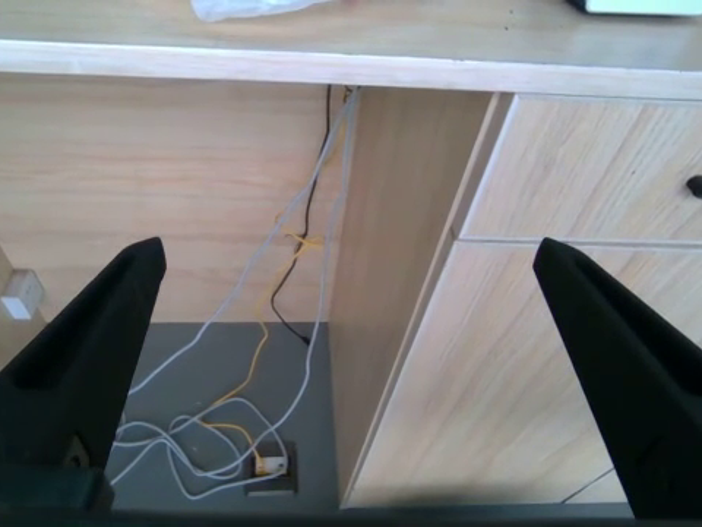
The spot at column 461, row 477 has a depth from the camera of 0.820 metres.
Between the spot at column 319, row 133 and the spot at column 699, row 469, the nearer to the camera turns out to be the spot at column 699, row 469.
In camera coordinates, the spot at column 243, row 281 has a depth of 1.117 metres.
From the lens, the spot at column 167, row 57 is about 0.268 metres away.
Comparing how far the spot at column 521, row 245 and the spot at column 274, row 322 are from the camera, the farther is the spot at column 274, row 322.
